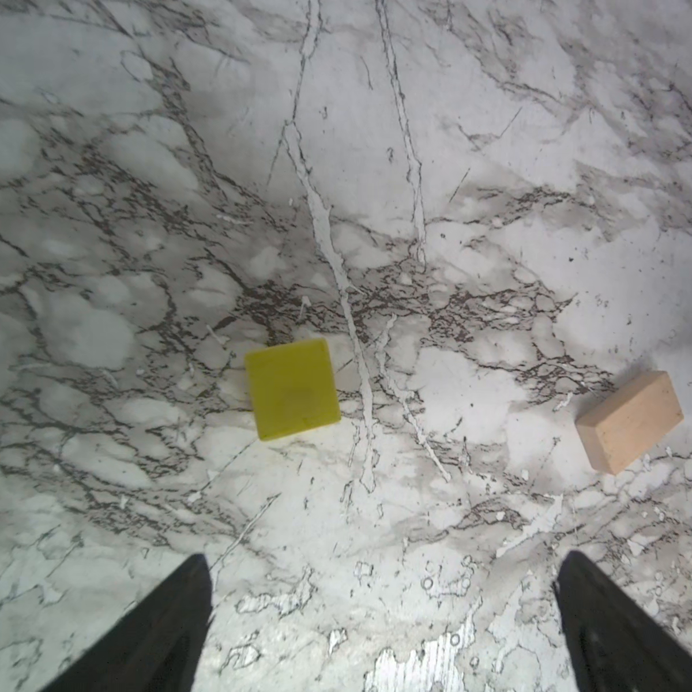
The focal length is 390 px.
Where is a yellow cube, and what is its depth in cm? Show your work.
Location: (291, 389)
Opposite edges: (251, 397), (334, 380)
Span in the image = sqrt((334 - 251)^2 + (397 - 380)^2) = 85 px
True span ≈ 3.0 cm
Distance from the camera = focal length * true span / span in the image = 390 * 3.0 / 85 = 13.8 cm
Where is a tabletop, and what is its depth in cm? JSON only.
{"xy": [472, 149], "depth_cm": 20.0}
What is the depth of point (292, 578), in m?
0.165
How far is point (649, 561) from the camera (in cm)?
22.8
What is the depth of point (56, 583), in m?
0.140
